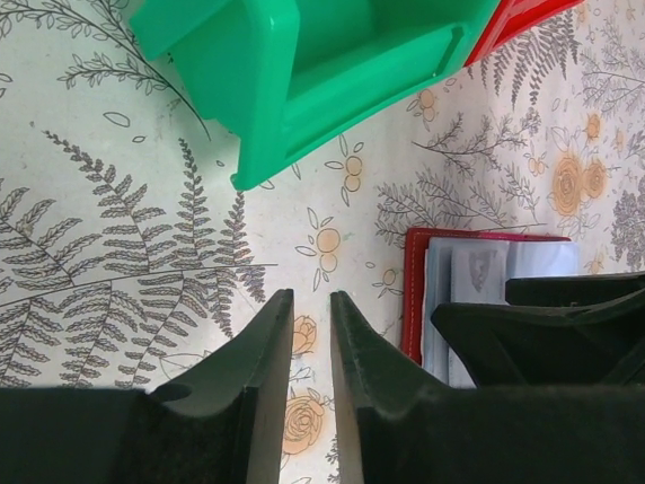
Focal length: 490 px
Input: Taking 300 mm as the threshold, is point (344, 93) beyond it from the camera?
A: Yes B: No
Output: B
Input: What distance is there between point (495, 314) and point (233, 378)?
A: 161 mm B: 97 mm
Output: A
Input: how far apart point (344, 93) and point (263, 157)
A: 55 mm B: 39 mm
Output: B
